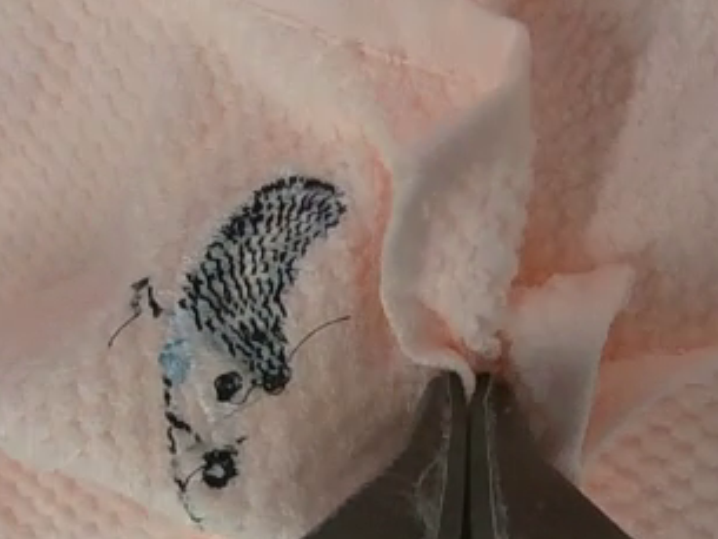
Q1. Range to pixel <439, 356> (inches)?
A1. 5.4 inches

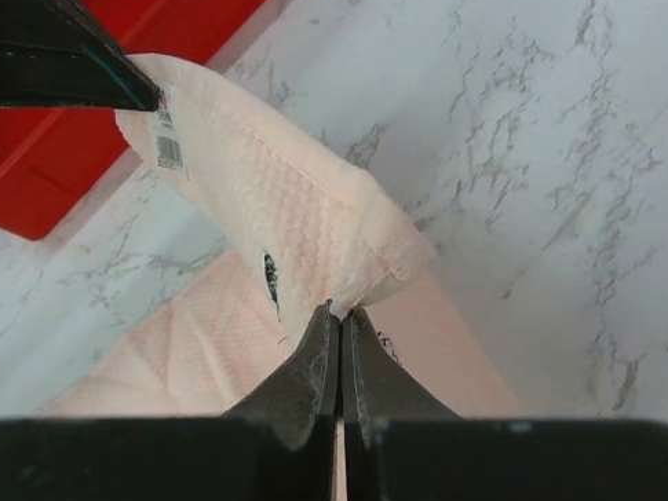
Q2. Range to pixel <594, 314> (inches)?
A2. 11.0 inches

